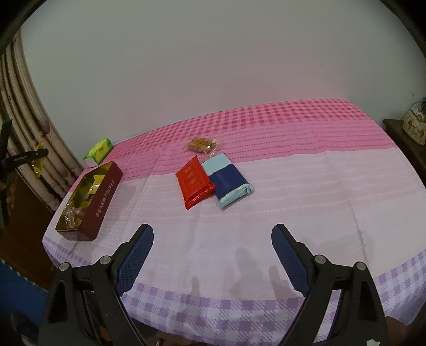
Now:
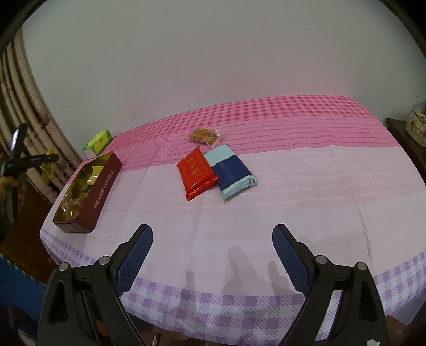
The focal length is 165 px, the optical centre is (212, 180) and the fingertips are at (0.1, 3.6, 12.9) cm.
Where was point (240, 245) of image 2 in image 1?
[235, 252]
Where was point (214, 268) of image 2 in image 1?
[211, 274]
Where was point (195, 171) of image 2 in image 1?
[193, 181]
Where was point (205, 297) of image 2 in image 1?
[204, 302]
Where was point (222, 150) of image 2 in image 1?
[219, 159]
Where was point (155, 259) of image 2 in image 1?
[155, 265]
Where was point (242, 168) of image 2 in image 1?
[238, 176]
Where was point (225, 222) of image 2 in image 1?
[221, 230]
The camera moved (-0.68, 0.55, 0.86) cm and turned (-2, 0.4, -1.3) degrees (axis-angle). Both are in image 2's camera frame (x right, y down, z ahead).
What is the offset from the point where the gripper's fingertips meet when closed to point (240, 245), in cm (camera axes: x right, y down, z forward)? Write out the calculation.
Same point in image 1: (235, 252)
Lens distortion: small
With the camera's turn undone = (235, 252) rotated by (2, -0.4, 1.3) degrees = (232, 246)
Disparity in x = 232 − 240 = -8 px, too small to triangulate
Depth by eye ≈ 19.1 cm
Right of the camera ≈ 3.4 cm
Down from the camera ≈ 8.0 cm
From the fingertips = (right, down, depth) − fingertips = (3.4, 8.0, 19.1) − (0.1, 3.6, 12.9) = (3.3, 4.4, 6.2) cm
Between the fingers? no
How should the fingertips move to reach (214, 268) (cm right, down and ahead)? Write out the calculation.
Same point in image 1: (211, 274)
Lens distortion: too large to triangulate
Depth by eye ≈ 17.9 cm
Right of the camera ≈ 0.2 cm
Down from the camera ≈ 10.6 cm
From the fingertips = (right, down, depth) − fingertips = (0.2, 10.6, 17.9) − (0.1, 3.6, 12.9) = (0.1, 7.0, 5.0) cm
Between the fingers? no
